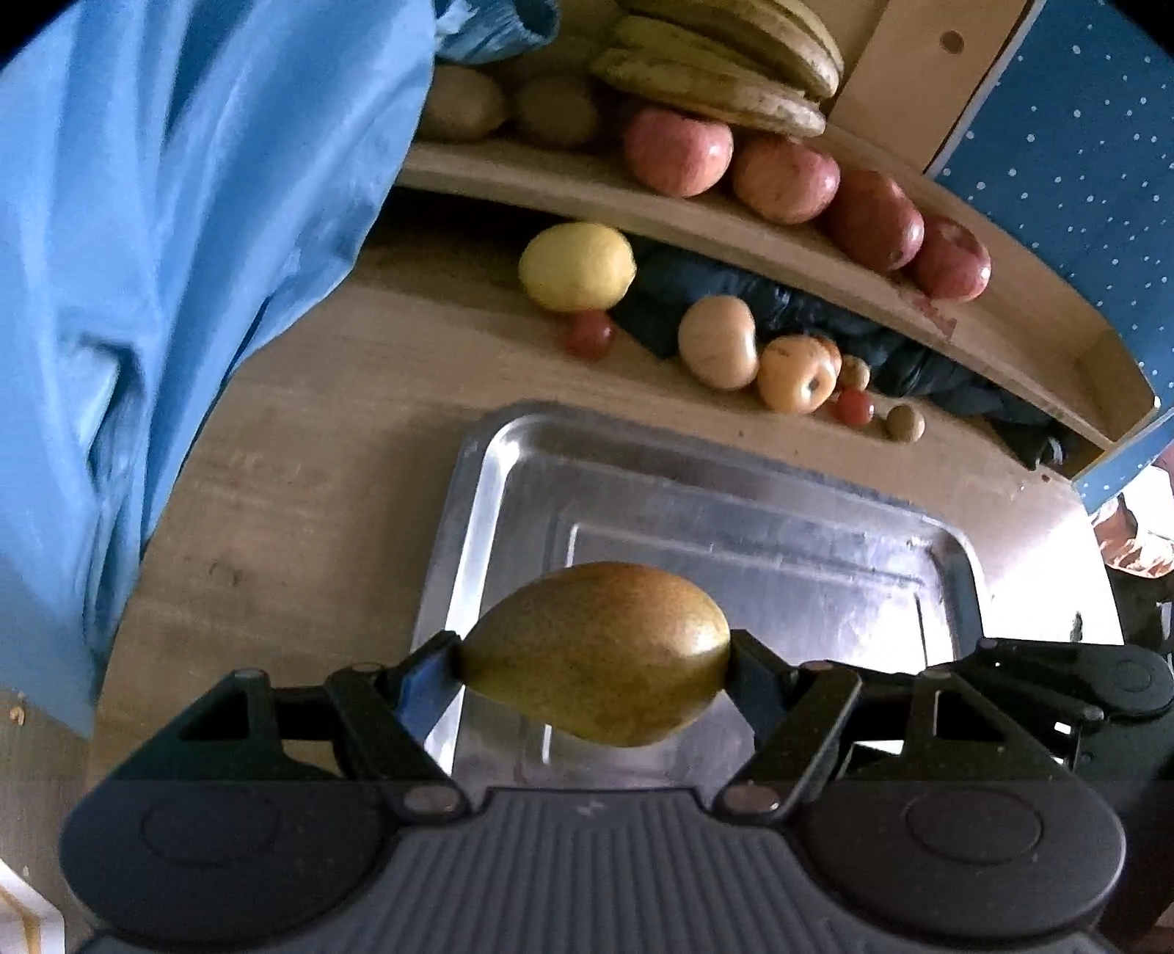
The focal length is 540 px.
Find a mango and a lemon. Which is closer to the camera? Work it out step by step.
Mango: pixel (599, 649), depth ≈ 12.6 cm
Lemon: pixel (577, 265), depth ≈ 26.3 cm
Compare the depths: 12.6 < 26.3
Closer: mango
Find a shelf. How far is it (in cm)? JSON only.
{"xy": [1028, 293], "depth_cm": 34.3}
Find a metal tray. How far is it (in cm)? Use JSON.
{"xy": [946, 543], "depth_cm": 28.2}
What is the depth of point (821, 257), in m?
0.294
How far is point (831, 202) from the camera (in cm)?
29.1
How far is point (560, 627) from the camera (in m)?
0.129
